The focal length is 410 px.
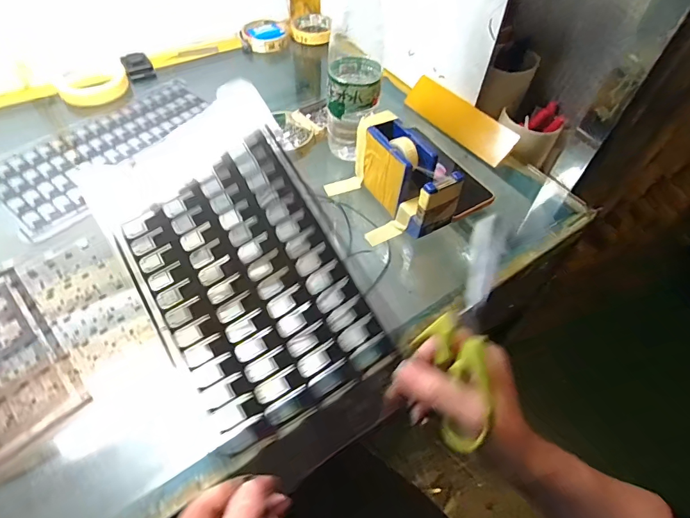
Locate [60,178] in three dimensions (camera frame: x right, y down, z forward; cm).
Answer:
(-34.6, -9.8, 49.5)

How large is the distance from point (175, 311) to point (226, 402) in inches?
3.14

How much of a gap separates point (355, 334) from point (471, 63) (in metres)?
0.426

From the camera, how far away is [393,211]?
467mm

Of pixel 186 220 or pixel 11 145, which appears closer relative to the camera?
pixel 186 220

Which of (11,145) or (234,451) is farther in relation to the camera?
(11,145)

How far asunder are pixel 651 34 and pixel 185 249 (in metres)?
0.489

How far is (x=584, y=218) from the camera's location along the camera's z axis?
1.608ft

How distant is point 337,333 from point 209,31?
2.427 feet

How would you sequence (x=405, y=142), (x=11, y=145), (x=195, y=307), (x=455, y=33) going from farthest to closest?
(x=11, y=145)
(x=455, y=33)
(x=405, y=142)
(x=195, y=307)

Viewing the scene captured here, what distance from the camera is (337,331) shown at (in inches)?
12.26

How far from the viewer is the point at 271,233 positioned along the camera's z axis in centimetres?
33.0

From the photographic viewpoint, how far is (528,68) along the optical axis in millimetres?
611

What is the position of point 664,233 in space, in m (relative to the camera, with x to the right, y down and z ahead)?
(0.744, -0.059, 0.928)

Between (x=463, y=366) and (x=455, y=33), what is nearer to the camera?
(x=463, y=366)

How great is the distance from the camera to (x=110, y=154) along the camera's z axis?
0.523 meters

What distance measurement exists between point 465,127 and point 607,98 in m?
0.179

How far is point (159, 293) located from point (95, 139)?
13.78 inches

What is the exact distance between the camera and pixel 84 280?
0.407 metres

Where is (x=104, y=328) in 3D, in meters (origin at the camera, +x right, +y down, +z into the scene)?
(-0.219, 0.063, 0.376)

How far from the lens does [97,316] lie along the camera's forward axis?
383 mm

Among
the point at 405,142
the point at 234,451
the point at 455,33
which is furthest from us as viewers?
the point at 455,33

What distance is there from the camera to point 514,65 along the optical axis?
660 millimetres
